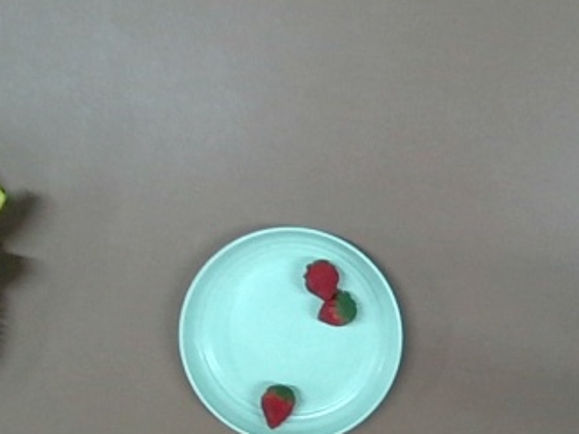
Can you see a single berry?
Yes
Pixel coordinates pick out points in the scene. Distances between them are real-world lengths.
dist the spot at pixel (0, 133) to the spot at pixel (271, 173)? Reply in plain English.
The direct distance between the spot at pixel (0, 133) and the spot at pixel (271, 173) works out to 9.7 inches.
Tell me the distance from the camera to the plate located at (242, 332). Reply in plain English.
The distance between the lens and the plate located at (242, 332) is 25.3 inches.
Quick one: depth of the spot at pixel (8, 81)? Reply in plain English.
From the lens, the spot at pixel (8, 81) is about 25.7 inches away.
